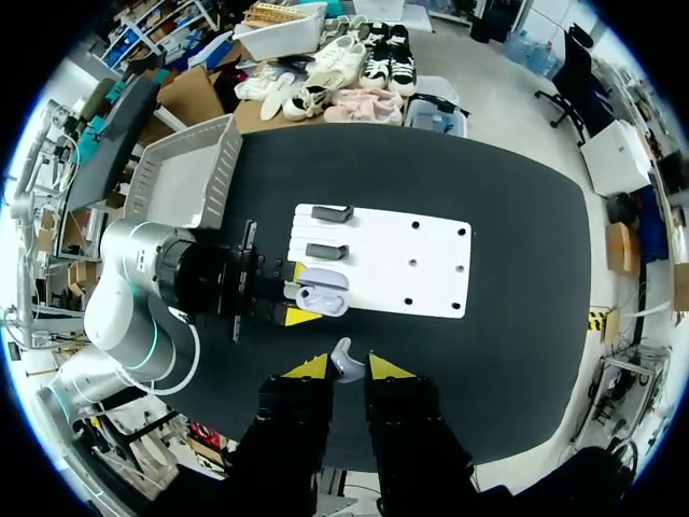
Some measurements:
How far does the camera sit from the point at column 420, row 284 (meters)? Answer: 0.343
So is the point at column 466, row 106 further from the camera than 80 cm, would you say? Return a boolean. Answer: True
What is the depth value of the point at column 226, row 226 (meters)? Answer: 0.395
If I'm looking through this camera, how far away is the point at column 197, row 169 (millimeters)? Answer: 418
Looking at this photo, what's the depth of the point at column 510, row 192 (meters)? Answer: 0.344
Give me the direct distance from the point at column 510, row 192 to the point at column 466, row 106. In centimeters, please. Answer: 137.7
